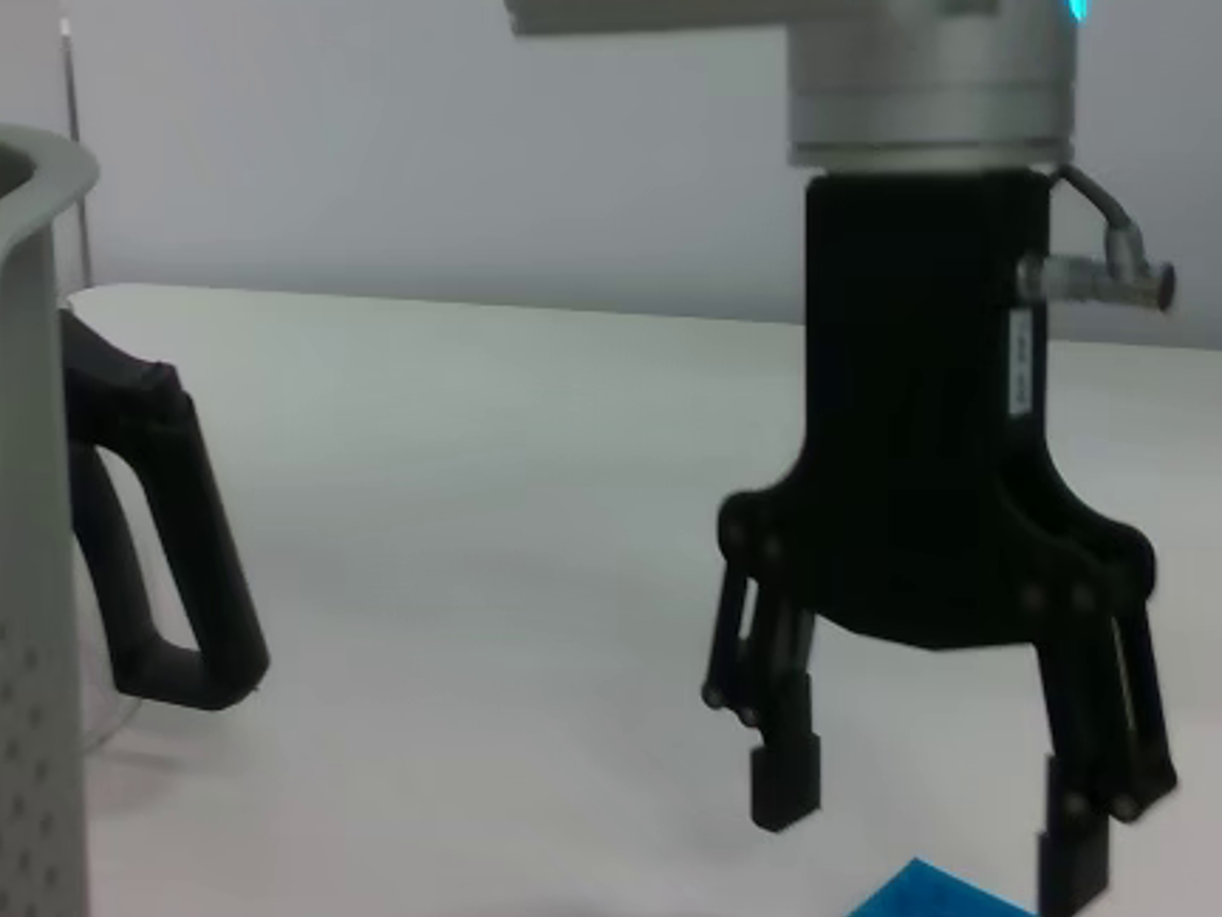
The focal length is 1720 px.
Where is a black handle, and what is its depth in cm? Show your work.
Pixel: (125, 406)
Endpoints: (103, 340), (203, 708)
Span in pixels = √((203 − 103)² + (708 − 340)²) = 381 px
True span ≈ 10.0 cm
Depth = focal length × true span / span in pixels = 1720 × 10.0 / 381 = 45.1 cm
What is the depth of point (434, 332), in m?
0.786
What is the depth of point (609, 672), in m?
0.505
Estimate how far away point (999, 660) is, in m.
0.511
